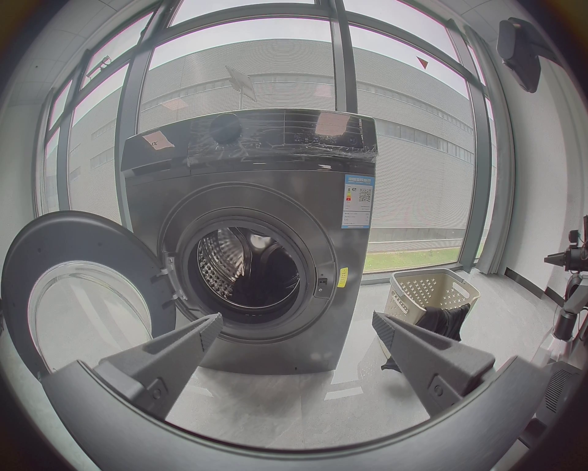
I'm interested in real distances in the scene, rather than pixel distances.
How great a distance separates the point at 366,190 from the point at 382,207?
83.2cm

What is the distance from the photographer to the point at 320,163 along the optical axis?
281mm

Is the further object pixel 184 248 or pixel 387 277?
pixel 387 277

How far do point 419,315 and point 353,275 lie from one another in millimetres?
302

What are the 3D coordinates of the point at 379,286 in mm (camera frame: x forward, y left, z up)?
(1066, -642, -386)

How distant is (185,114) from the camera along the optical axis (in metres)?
0.75

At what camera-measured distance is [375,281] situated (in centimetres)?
109.7

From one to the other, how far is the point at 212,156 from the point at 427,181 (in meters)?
1.38

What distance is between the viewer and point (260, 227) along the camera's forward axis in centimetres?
32.1

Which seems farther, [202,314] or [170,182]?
[202,314]

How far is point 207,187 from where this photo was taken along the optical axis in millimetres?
289

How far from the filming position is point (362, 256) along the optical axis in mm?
351

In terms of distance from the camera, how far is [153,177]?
26.9cm

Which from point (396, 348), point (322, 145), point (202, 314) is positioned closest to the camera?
point (396, 348)

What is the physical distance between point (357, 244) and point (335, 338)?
31.7cm

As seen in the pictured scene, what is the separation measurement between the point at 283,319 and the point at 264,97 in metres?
1.11

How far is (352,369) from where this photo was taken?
1.701 feet

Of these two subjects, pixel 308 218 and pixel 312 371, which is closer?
pixel 308 218

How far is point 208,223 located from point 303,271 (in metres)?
0.24

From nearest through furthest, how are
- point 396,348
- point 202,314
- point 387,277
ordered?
point 396,348
point 202,314
point 387,277

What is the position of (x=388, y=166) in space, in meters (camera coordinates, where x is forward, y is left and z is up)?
(0.914, -0.635, 0.453)

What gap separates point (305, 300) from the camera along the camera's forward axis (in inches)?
15.18

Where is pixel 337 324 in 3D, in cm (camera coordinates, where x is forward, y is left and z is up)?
(41.6, -12.8, -25.9)
